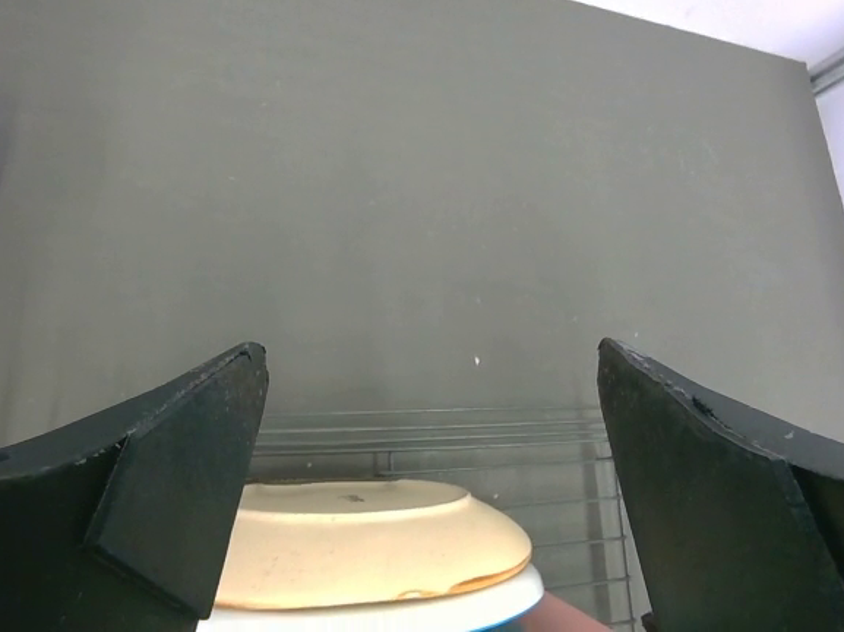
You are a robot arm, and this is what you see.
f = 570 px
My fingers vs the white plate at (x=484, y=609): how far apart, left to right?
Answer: right: 0.023 metres
